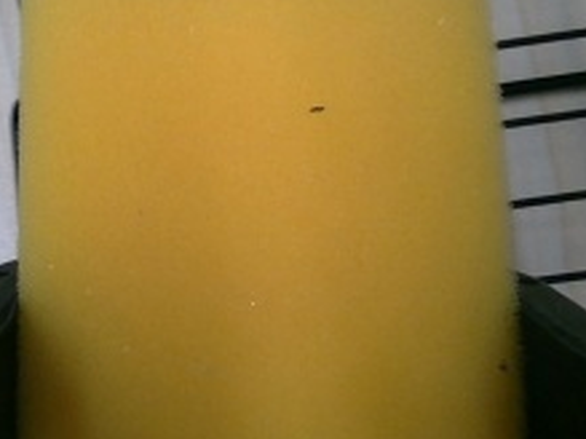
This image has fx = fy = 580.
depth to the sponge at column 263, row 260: 6.9 centimeters
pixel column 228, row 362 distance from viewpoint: 6.8 centimeters
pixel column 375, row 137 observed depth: 7.3 centimeters
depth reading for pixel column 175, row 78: 7.1 centimeters
